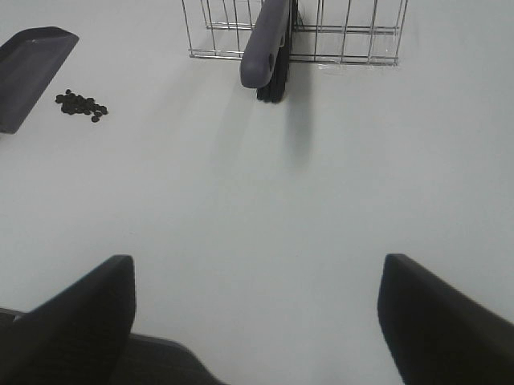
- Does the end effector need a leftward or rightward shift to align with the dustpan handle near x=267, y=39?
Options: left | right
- right
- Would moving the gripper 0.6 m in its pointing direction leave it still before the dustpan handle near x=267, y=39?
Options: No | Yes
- No
